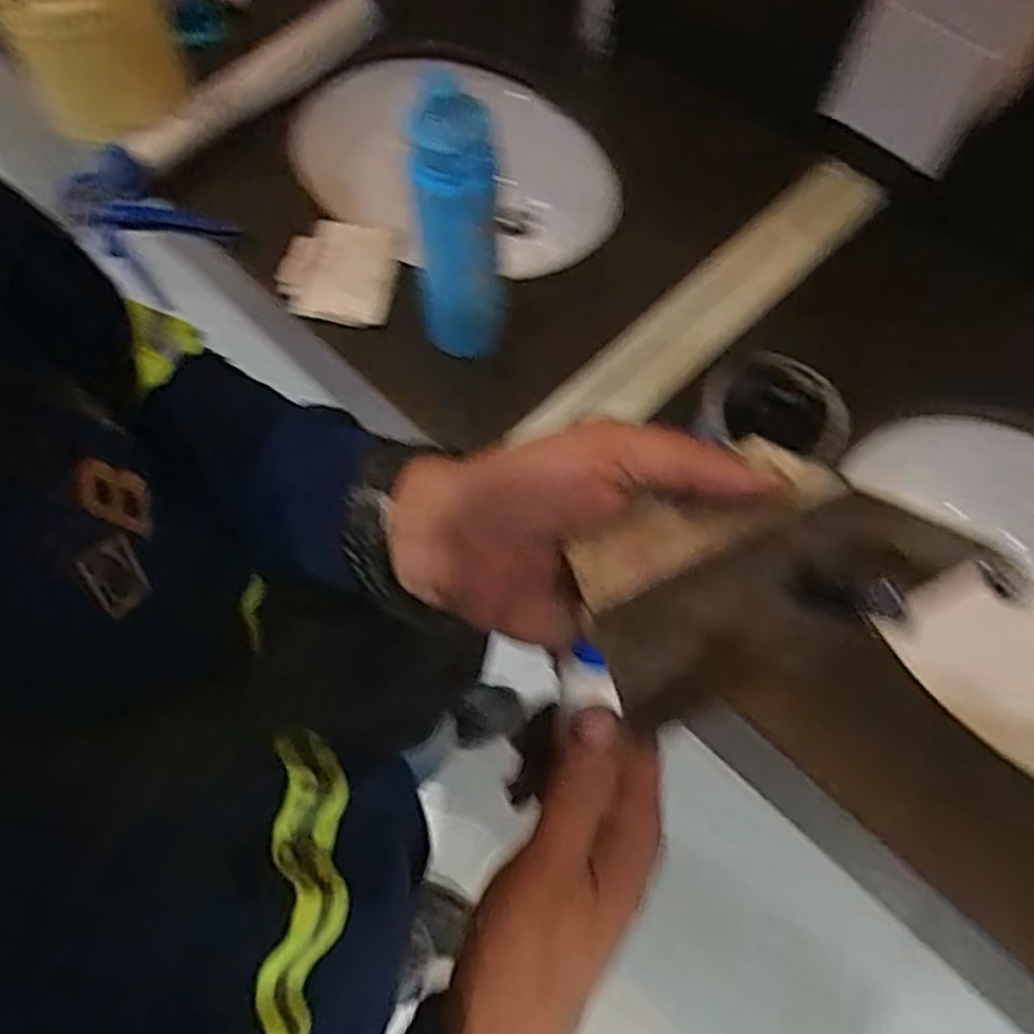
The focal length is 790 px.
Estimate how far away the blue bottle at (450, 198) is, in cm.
68.6
